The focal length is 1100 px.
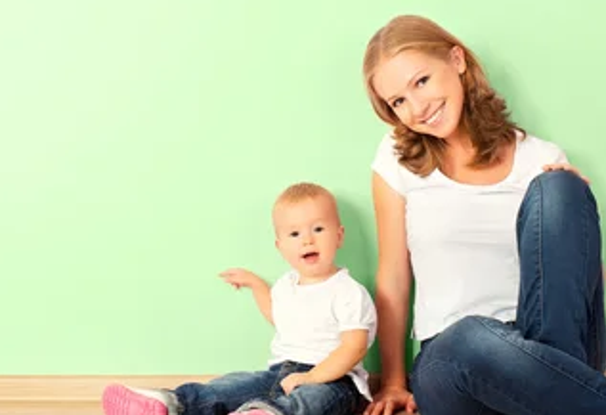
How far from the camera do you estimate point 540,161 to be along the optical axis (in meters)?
1.93

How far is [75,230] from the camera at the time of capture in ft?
6.83

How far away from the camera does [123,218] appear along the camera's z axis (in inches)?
82.1

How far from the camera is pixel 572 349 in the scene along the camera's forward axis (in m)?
1.59

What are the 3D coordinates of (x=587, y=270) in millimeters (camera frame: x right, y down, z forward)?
(418, 92, 1642)

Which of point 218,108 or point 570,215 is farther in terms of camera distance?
point 218,108

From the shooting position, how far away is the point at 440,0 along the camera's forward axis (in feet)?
6.78

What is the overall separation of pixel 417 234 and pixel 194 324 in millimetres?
474

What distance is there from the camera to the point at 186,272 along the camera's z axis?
2.09 meters

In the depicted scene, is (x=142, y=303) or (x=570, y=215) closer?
(x=570, y=215)

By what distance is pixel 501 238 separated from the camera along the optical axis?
189 cm

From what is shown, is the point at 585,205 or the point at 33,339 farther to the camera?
the point at 33,339

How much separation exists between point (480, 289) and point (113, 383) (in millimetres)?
691

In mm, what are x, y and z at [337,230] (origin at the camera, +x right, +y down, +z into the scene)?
(62, 41, 1995)

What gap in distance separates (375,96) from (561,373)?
62cm

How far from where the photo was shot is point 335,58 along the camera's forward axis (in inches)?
81.4

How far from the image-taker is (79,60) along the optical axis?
6.79 ft

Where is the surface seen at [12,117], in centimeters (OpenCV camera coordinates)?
(-55, -17, 207)

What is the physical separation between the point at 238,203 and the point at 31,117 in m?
0.43

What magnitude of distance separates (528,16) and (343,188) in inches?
18.6

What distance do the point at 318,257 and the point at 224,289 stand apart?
0.75 feet
